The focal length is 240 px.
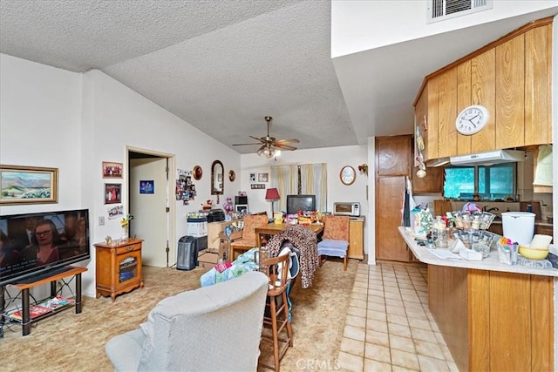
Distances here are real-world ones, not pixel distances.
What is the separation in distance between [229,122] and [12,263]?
338cm

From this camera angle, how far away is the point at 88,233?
300cm

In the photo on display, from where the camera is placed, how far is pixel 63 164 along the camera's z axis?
3025 mm

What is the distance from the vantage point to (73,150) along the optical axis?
3127 mm

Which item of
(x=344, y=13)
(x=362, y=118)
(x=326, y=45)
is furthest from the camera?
(x=362, y=118)

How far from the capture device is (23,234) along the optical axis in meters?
2.40

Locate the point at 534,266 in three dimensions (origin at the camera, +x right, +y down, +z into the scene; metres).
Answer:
(1.45, 0.46, 1.37)

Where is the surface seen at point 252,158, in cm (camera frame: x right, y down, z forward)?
(-69, -73, 629)

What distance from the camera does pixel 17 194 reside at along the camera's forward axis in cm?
259

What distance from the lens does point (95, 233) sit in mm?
3141

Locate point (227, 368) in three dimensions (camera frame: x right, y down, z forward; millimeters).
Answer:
(-277, 976, 1283)

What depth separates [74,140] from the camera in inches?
123

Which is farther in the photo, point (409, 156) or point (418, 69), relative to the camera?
point (409, 156)

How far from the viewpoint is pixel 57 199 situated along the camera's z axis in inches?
117

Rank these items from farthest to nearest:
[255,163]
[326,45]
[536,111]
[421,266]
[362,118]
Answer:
[255,163] → [421,266] → [362,118] → [326,45] → [536,111]

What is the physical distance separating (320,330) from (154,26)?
3.39m

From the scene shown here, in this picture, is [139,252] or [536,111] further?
[139,252]

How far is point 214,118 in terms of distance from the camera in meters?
4.41

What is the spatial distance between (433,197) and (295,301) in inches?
122

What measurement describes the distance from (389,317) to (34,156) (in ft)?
14.2

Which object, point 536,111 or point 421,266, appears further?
point 421,266

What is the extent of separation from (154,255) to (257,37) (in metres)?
4.01

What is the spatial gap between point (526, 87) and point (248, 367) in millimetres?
2367
